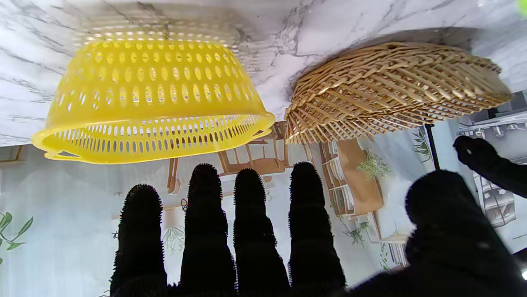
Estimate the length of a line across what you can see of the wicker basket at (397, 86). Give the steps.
Real size ≈ 23.8 cm
Edge pixels: (289, 106), (496, 66)
Size in the image = √((496 − 289)² + (106 − 66)²) = 211 px
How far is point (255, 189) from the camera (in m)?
0.11
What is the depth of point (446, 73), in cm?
21.4
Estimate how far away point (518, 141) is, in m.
1.93
